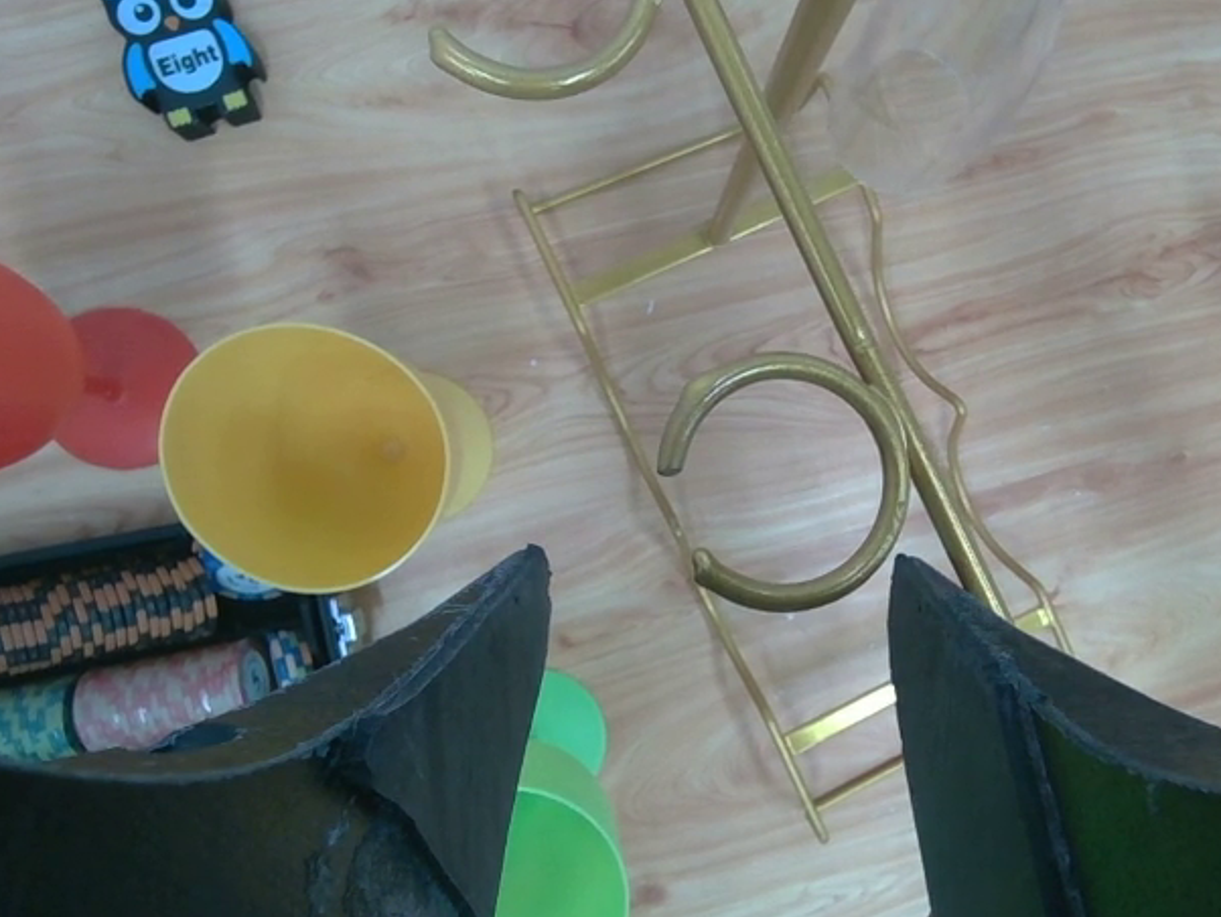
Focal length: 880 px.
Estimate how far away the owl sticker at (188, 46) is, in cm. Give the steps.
Actual size ≈ 5.4 cm
Edges: (123, 68), (241, 30)
Size in the image = sqrt((241 - 123)^2 + (68 - 30)^2) = 124 px
Depth = focal length * actual size / size in the image = 880 * 5.4 / 124 = 38.3 cm
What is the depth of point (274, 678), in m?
0.387
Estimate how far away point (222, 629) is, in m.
0.395
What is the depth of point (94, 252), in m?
0.402
